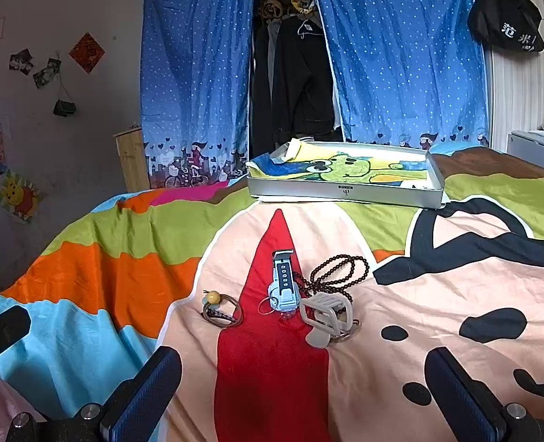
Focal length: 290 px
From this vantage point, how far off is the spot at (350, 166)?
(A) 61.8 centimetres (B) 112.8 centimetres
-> A
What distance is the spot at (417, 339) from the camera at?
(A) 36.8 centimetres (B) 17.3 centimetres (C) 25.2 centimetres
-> C
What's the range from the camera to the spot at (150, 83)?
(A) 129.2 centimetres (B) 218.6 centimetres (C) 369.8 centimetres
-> A
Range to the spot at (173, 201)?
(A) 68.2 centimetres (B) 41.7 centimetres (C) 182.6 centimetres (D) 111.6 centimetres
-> A
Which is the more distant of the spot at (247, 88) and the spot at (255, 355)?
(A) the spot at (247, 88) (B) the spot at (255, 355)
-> A
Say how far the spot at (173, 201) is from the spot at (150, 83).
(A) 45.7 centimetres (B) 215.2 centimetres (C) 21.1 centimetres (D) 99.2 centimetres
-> D
